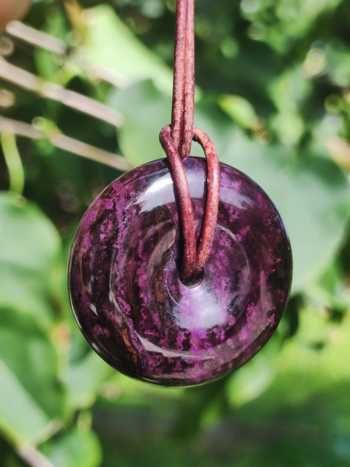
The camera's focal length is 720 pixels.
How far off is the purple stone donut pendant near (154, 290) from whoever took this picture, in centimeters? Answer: About 12.7cm.
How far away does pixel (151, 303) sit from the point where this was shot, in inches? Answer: About 5.0in.
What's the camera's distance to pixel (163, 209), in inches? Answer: About 4.9in.
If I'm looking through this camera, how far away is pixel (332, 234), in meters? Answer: About 0.187m.
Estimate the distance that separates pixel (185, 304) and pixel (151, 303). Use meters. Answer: About 0.006m.
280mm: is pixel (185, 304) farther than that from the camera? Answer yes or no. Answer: No.
